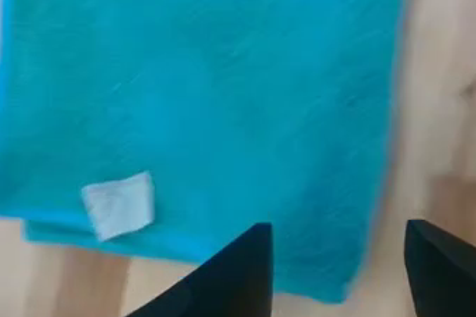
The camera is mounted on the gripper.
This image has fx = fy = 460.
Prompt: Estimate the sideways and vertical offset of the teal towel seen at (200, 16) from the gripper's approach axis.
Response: Left by 4.1 centimeters, then up by 4.9 centimeters.

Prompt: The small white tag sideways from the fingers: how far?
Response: Left by 7.2 centimeters.

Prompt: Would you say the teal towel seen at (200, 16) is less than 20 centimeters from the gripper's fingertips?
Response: Yes.

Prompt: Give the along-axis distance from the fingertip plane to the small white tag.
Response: 4.7 centimeters.

